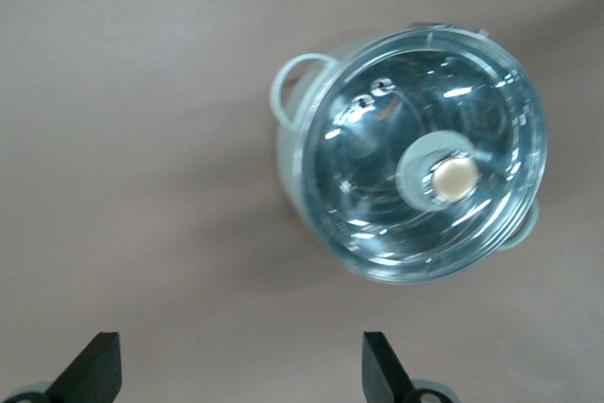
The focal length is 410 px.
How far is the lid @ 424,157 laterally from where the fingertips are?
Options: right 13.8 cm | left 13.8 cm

right 13.8 cm

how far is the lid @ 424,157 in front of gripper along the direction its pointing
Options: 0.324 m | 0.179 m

0.179 m

